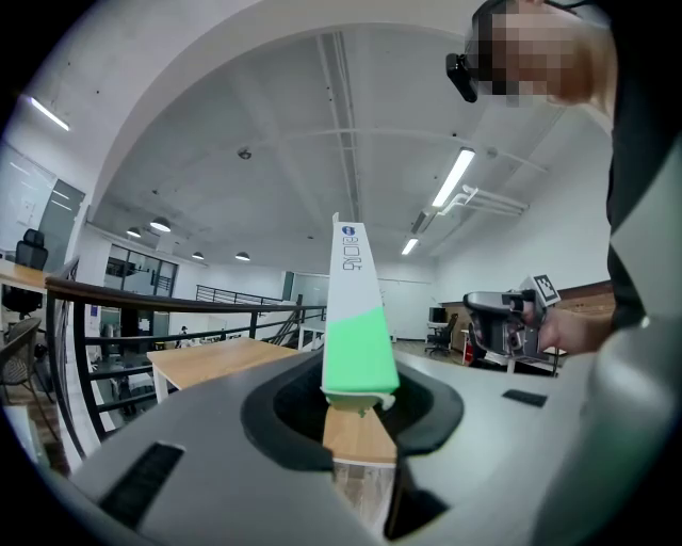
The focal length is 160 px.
From this vantage point, how far off is the spot at pixel (266,276)?
1) 42.9 feet 2) 20.8 feet 3) 10.1 feet 4) 4.9 feet
-> 2
please estimate depth for the spot at pixel (295,230)
1) 32.4 feet 2) 10.1 feet 3) 18.1 feet 4) 5.6 feet
-> 3
Distance from camera: which is greater, the spot at pixel (277,203) or the spot at pixel (408,284)?
1) the spot at pixel (408,284) 2) the spot at pixel (277,203)
-> 1
